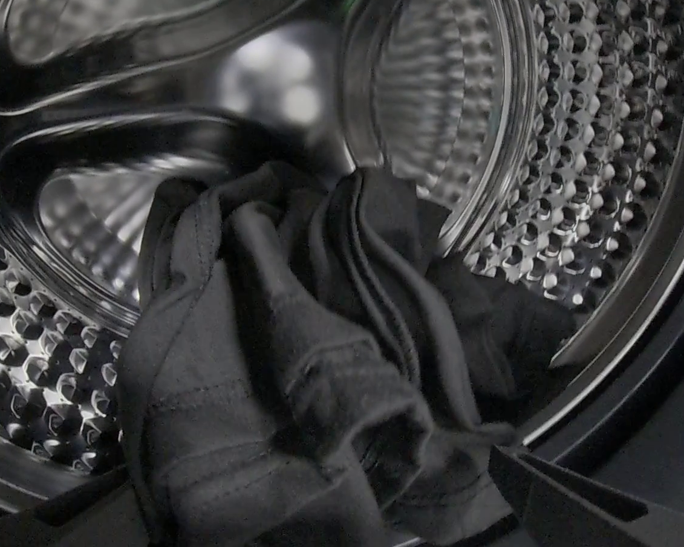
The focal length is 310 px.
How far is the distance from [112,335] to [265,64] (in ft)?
0.81

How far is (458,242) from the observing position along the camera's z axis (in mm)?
328

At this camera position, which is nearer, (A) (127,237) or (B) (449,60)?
(A) (127,237)

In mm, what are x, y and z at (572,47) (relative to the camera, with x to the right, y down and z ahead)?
(193, -193, 195)

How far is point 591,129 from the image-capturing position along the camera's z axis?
208mm

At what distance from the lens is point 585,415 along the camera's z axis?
0.11 m

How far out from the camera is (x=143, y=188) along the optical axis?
0.21 metres

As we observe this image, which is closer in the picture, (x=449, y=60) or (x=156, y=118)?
(x=156, y=118)

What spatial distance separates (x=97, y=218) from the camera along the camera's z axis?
0.22m

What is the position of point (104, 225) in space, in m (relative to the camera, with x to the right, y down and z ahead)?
(-0.198, -0.043, 0.223)

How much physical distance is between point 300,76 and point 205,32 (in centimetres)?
6.9

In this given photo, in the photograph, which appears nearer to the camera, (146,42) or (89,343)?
(146,42)

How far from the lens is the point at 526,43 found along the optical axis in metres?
0.24

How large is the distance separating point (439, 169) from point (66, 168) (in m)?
0.34

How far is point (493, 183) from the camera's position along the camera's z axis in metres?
0.31

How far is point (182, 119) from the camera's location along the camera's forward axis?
0.18 meters

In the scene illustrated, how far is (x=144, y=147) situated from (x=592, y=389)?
0.977 feet

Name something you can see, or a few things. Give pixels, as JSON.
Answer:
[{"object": "dark garment", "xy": [276, 400]}]
